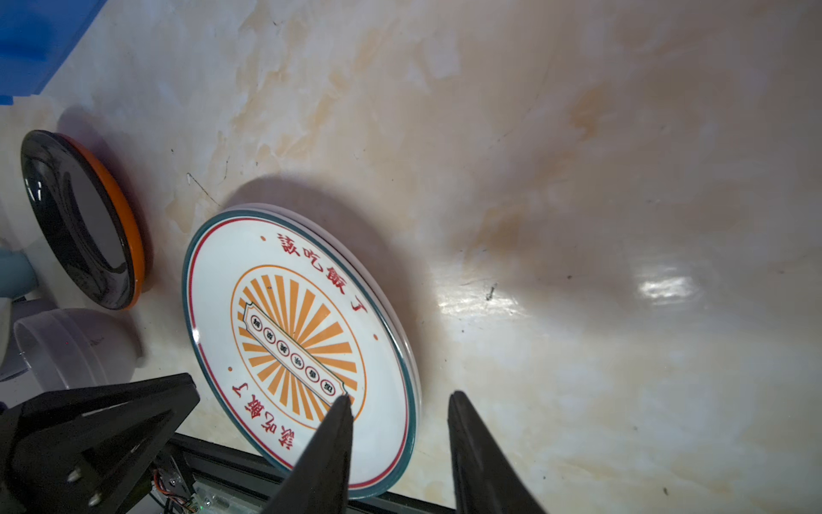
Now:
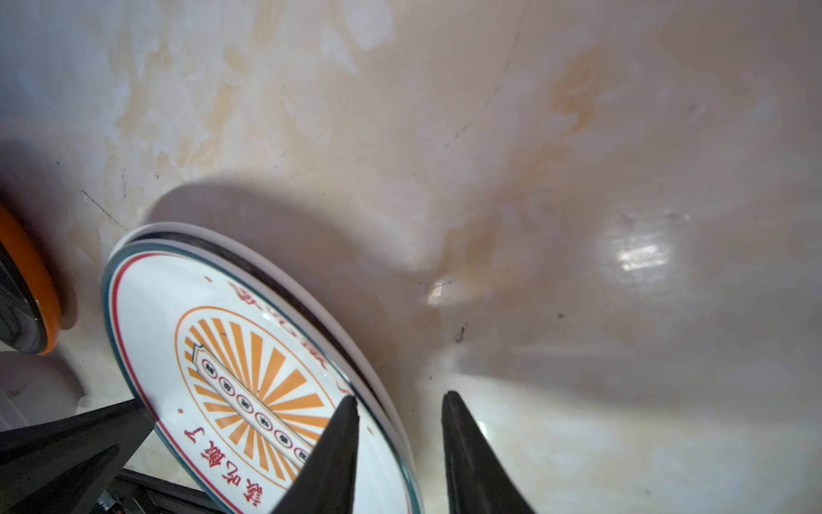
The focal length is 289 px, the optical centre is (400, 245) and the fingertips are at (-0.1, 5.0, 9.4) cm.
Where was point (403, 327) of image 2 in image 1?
[444, 287]
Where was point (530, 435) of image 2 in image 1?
[541, 380]
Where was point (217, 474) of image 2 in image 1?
[257, 424]
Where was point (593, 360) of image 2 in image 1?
[594, 314]
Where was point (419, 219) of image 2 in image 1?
[465, 201]
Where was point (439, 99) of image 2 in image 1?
[488, 114]
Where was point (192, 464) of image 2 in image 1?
[238, 416]
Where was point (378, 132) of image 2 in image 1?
[440, 136]
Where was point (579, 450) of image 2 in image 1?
[581, 393]
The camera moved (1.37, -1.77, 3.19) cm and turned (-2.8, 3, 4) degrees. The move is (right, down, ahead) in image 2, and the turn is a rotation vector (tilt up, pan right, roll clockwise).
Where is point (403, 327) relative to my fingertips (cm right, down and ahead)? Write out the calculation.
Match in image 1: (444, 287)
Lens distortion: small
Corrected for the turn = (444, 287) rotated by (2.8, -3, -4) degrees = (431, 270)
Shift in y = 270 - 327 = -57 px
Pixels from centre = 270 - 245 = 25 px
Depth = (focal length · move down - pixels from centre · move ahead) / shift = (289 · (-1.77) - 25 · 3.19) / (-57) = (-511.53 - 79.75) / (-57) = -591.28 / (-57) = 10.4 cm
Right of the camera ≈ 0.1 cm
Down from the camera ≈ 2.8 cm
From the fingertips = (right, down, depth) - fingertips = (0.1, 2.8, 10.4) - (-0.1, 5.0, 9.4) = (0.2, -2.2, 1.0) cm
Between the fingers? no
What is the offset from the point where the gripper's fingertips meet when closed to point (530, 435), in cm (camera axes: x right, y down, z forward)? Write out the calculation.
Match in image 1: (541, 380)
Lens distortion: small
Corrected for the turn = (541, 380) rotated by (2.8, -3, -4) degrees = (528, 351)
Shift in y = 351 - 435 = -84 px
Pixels from centre = 351 - 245 = 106 px
Depth = (focal length · move down - pixels from centre · move ahead) / shift = (289 · (-1.77) - 106 · 3.19) / (-84) = (-511.53 - 338.14) / (-84) = -849.67 / (-84) = 10.1 cm
Right of the camera ≈ 4.5 cm
Down from the camera ≈ 6.3 cm
From the fingertips = (right, down, depth) - fingertips = (4.5, 6.3, 10.1) - (-0.1, 5.0, 9.4) = (4.6, 1.3, 0.7) cm
Between the fingers? maybe
